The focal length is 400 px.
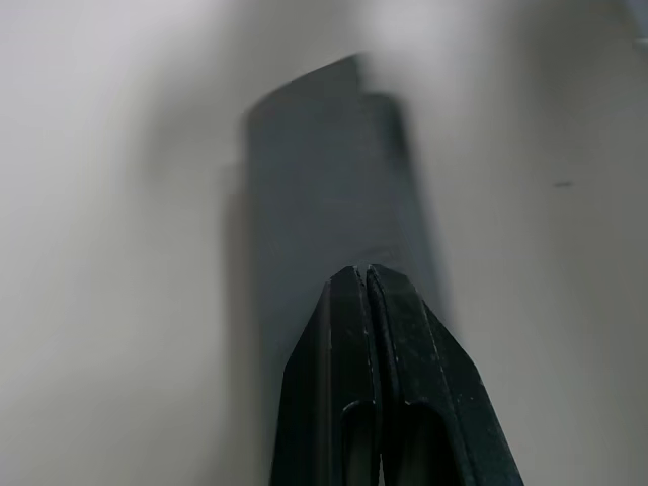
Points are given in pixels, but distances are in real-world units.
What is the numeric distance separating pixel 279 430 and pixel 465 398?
0.028 meters

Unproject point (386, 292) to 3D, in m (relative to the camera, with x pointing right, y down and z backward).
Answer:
(0.012, 0.009, -0.076)

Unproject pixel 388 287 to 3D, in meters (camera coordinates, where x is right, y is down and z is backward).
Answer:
(0.012, 0.008, -0.078)

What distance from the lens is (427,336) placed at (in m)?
0.067

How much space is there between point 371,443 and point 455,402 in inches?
0.56

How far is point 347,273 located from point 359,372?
0.027 m

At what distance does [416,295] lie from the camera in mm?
76

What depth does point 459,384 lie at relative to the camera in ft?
0.201

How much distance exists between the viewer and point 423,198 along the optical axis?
5.74 inches

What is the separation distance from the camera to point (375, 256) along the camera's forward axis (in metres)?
0.125

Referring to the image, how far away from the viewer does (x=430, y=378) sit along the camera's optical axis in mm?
61

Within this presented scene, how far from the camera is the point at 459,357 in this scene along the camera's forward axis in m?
0.065

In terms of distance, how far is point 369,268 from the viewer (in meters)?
0.085

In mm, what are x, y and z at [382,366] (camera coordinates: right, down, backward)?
(9, 20, -64)

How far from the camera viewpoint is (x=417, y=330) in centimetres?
6.8
